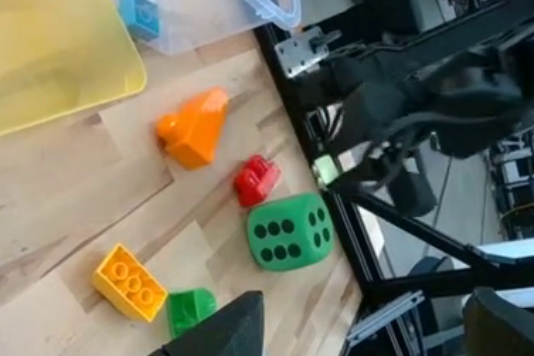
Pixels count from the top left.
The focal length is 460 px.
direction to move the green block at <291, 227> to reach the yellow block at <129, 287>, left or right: left
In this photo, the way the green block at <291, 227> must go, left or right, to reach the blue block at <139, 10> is left.
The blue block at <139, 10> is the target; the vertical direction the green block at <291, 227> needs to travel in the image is up.
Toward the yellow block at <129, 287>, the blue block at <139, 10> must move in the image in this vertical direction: down.
